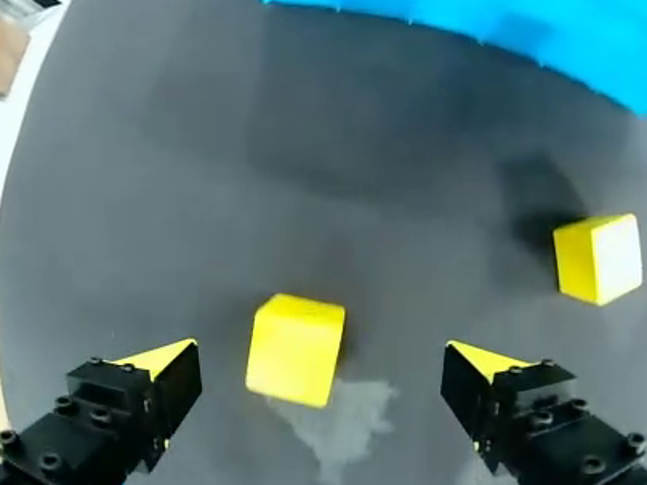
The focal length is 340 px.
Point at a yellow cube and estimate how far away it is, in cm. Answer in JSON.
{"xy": [295, 348], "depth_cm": 11.0}
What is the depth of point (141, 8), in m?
0.156
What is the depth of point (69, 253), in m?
0.153
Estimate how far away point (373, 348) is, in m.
0.136
